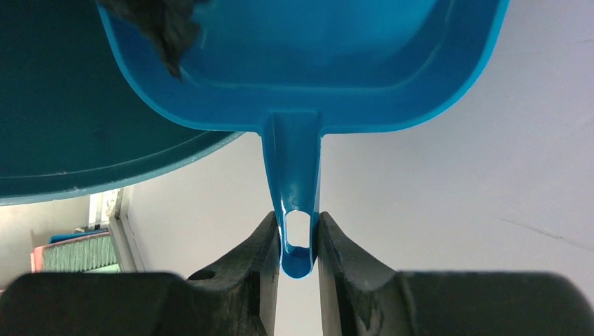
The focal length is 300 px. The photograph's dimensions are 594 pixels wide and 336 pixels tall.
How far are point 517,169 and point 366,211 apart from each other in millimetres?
78

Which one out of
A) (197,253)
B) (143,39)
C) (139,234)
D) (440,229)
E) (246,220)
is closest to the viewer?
(143,39)

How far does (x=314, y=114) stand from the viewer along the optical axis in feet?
0.329

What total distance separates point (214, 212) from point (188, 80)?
230mm

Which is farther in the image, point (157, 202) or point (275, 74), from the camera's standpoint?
point (157, 202)

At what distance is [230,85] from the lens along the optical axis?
111mm

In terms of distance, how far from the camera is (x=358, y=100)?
0.104 metres

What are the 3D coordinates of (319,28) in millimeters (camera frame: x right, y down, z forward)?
(7, -49, 103)

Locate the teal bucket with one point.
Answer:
[56, 140]

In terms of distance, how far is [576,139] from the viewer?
0.105 m

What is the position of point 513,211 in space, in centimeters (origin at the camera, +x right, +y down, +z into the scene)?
(8.7, 1.6, 12.2)

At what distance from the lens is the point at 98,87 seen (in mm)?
157

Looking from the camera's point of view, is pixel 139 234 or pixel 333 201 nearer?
pixel 333 201

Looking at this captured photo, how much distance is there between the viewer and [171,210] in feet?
1.354

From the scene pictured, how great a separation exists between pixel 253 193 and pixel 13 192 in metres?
0.158

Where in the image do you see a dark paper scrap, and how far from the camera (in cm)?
(164, 24), 8.4 cm

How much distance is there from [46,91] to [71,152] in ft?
0.105

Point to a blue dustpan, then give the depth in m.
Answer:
(316,63), 0.109 m

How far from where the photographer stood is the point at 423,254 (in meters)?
0.153

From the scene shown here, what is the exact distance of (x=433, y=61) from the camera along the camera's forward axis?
3.95 inches
